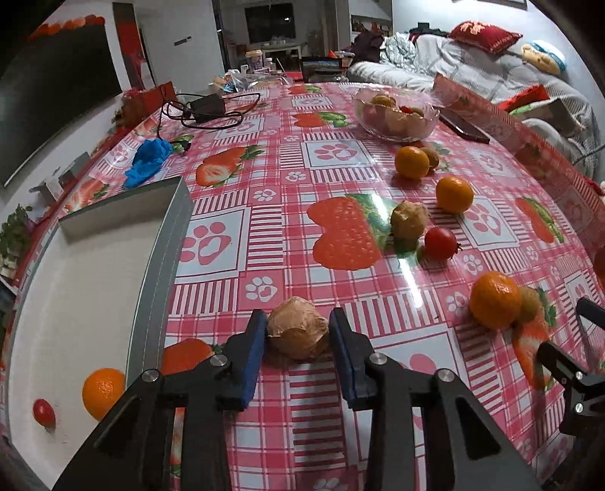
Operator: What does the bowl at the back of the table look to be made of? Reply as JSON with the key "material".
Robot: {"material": "clear glass or plastic"}
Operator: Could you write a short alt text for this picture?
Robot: A gripper reaches around a brown, wrinkled round item on a table with a strawberry-print cloth, with fruit and a tray nearby.
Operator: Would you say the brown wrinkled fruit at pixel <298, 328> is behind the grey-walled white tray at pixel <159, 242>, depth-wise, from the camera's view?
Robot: no
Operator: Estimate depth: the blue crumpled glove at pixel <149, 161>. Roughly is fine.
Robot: 270 millimeters
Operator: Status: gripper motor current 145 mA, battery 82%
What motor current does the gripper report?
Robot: 145 mA
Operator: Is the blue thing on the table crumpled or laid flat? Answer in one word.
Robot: Crumpled
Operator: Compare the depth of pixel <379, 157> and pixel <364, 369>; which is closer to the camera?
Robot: pixel <364, 369>
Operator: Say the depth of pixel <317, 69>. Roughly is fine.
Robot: 683 millimeters
